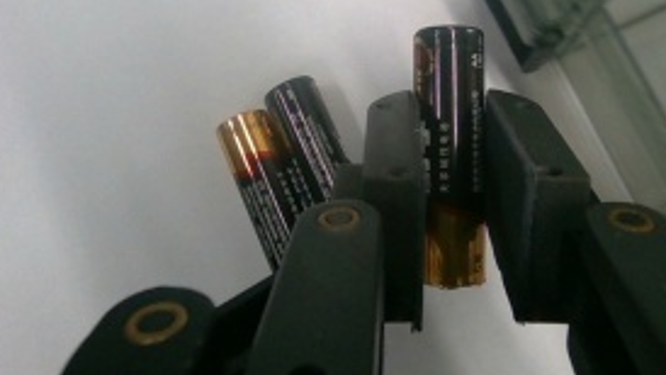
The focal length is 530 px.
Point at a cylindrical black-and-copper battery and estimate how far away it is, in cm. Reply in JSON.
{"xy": [448, 47], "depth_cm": 10.0}
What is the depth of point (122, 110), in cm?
14.8
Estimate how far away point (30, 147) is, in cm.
14.8
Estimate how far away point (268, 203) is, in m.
0.127
